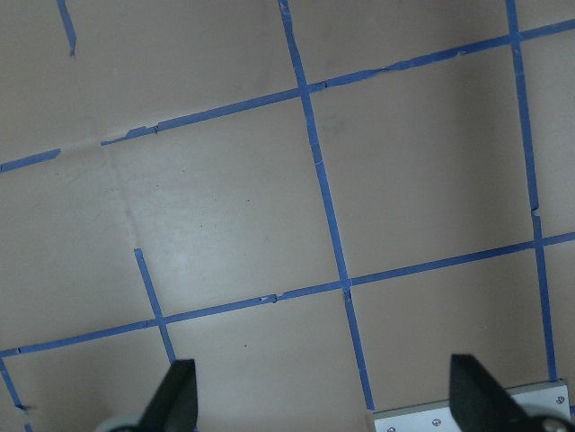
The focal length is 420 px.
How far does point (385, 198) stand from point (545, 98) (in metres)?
0.207

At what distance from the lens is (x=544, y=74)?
0.461 m

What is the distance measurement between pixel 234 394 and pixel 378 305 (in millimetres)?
230

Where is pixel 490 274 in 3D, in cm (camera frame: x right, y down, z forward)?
(24.8, 7.1, 51.3)

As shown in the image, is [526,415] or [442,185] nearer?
[526,415]

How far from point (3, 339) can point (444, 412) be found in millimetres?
599

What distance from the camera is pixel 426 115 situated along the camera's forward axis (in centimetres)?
47.7

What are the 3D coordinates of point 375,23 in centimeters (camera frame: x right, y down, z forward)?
(9.5, -21.1, 45.9)

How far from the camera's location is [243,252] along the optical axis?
20.54 inches

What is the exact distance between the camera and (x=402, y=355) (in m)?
0.542

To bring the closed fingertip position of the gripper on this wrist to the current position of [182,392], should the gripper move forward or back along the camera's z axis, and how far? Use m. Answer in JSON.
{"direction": "back", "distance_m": 0.032}

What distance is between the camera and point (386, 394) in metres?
0.555

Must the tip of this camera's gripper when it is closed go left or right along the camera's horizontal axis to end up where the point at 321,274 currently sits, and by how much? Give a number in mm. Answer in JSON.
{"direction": "right", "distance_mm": 28}

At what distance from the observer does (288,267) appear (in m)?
0.523

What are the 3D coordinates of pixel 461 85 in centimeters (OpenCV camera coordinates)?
(19.3, -14.7, 46.8)

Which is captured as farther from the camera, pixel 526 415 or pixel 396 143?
pixel 396 143

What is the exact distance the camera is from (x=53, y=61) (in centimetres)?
48.4

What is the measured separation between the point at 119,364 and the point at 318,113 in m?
0.419

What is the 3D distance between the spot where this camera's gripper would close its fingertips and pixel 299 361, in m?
0.412

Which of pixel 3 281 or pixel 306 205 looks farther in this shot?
pixel 3 281

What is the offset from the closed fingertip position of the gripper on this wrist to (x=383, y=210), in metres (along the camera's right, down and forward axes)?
(0.101, -0.065, 0.342)

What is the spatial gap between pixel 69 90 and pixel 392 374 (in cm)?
53.3

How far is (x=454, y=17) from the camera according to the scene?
45.4cm

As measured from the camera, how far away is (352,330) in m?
0.537

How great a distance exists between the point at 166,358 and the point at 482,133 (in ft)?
1.594

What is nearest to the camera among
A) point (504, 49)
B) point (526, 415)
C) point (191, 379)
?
point (526, 415)

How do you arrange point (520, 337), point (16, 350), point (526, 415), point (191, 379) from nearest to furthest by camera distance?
1. point (526, 415)
2. point (191, 379)
3. point (520, 337)
4. point (16, 350)
